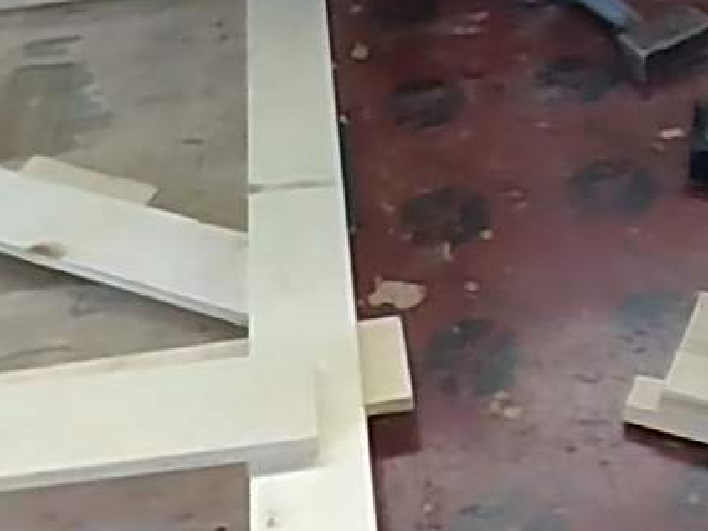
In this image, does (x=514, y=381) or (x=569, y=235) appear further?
(x=569, y=235)

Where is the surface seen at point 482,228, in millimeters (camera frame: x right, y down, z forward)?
(97, -28, 869)

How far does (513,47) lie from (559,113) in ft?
0.338

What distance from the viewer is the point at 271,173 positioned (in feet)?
2.901

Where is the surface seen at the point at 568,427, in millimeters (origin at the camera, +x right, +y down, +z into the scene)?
(138, 105, 740)

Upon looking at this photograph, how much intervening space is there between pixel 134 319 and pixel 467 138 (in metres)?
0.309

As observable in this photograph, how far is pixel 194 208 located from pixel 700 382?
0.415m

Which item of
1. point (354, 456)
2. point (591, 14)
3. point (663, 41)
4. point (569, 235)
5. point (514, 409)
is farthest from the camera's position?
point (591, 14)

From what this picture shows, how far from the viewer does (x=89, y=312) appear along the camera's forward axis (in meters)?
0.843

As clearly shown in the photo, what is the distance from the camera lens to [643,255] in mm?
827

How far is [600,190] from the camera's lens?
0.876m

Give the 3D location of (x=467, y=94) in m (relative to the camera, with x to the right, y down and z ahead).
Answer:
(0.098, -0.147, 0.988)

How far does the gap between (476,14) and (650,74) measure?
0.194 m

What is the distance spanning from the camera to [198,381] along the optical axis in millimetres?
736

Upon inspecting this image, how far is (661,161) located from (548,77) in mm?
146

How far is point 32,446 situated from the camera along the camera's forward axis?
70.6 cm

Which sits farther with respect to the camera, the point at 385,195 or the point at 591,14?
the point at 591,14

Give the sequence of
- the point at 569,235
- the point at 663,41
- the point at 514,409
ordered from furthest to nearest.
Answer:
the point at 663,41, the point at 569,235, the point at 514,409

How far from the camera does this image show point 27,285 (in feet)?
2.870

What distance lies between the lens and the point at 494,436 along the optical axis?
740mm

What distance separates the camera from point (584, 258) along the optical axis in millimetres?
831

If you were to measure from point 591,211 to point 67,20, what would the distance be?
21.81 inches

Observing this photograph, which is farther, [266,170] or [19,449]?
[266,170]
